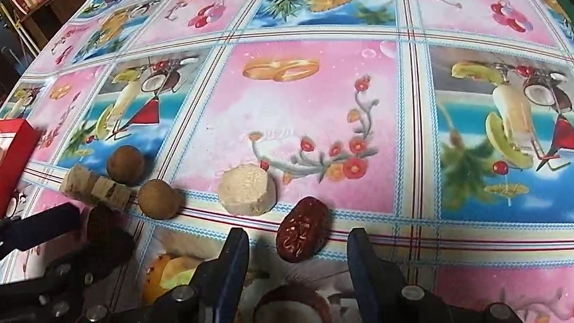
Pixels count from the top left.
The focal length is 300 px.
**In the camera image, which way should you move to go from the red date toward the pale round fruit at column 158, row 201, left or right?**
Left

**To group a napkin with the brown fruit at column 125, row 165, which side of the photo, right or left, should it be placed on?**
Left

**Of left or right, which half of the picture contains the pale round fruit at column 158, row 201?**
Left

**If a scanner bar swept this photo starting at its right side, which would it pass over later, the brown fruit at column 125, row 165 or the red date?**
The brown fruit

